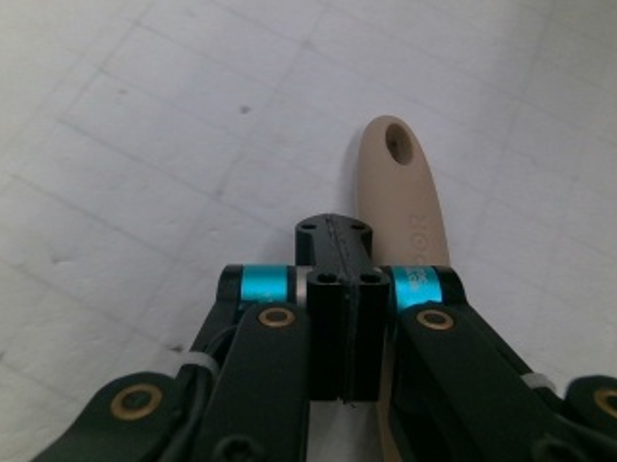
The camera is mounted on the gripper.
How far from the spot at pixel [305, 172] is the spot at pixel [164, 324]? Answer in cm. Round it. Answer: ~6 centimeters
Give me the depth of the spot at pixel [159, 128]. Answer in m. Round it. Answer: ~0.12 meters
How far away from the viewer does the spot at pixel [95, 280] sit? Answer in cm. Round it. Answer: ~10 centimeters
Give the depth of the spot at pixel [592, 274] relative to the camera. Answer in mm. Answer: ~125 millimeters
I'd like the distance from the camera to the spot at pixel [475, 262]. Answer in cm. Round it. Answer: ~12 centimeters
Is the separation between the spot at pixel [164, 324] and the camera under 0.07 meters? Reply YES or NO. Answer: NO
